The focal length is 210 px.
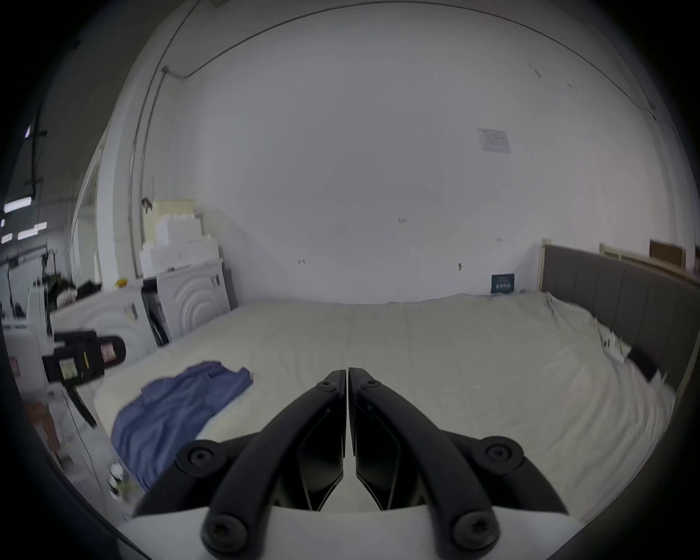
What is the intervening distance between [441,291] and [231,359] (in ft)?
3.784

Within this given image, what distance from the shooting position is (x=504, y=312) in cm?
80.5

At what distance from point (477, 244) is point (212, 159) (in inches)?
80.80

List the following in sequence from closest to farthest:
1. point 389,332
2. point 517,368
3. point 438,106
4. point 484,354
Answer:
point 517,368 → point 484,354 → point 389,332 → point 438,106

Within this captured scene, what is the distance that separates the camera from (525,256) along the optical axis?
3.355 feet

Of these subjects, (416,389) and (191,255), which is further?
(191,255)

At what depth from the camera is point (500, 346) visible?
0.580m

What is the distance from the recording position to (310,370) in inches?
23.40

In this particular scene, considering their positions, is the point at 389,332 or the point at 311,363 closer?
the point at 311,363

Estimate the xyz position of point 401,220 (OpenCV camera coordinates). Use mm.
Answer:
(296, -349, 1149)

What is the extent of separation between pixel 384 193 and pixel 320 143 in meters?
0.524

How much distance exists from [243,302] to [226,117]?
61.53 inches

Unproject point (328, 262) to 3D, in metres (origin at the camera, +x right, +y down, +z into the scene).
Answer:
(-0.136, -0.114, 1.285)

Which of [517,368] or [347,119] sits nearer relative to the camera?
[517,368]

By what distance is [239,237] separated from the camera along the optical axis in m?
1.377

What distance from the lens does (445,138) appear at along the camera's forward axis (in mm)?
977

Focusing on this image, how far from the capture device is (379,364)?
1.999 feet

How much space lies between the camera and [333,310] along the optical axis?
3.651 ft

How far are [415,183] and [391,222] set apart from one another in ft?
0.907

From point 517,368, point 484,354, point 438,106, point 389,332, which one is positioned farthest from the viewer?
point 438,106

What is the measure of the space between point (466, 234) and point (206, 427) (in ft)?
4.692

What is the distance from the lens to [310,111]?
1068mm

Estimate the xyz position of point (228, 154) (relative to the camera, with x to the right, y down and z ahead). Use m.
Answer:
(-0.950, -0.981, 1.238)
